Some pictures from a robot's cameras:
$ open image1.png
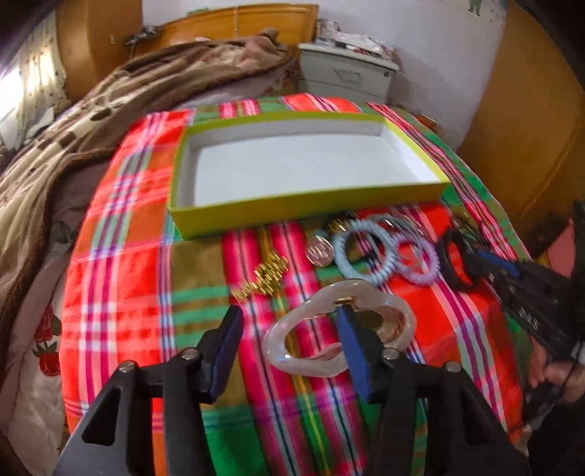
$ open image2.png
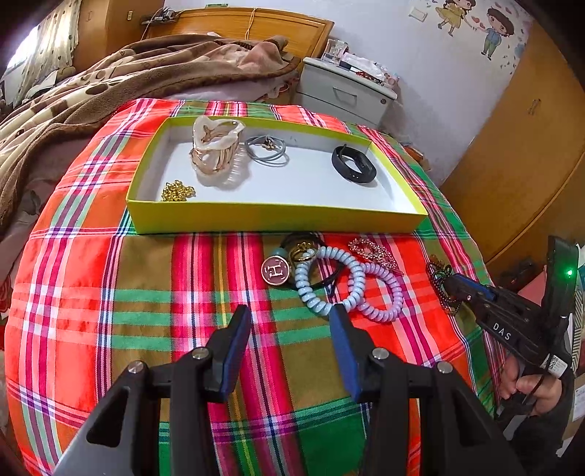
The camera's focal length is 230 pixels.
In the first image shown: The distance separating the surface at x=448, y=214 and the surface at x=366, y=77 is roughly 0.794 m.
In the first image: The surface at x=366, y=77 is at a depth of 0.656 m.
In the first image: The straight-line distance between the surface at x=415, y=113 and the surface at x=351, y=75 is 0.532 m.
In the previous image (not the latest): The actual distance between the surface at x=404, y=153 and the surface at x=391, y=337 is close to 0.244 m.
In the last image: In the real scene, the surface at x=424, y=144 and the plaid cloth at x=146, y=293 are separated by 1.515 m, point to point.
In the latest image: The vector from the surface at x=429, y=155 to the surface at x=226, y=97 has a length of 1.256 m.
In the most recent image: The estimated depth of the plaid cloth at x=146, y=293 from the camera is 0.123 m.
